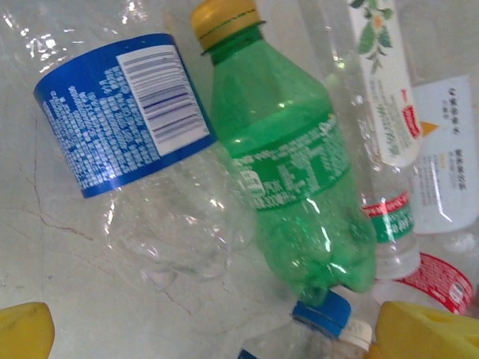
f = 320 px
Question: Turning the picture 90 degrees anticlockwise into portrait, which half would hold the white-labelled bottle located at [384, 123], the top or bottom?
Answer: top

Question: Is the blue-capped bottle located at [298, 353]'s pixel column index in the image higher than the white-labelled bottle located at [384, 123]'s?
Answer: no

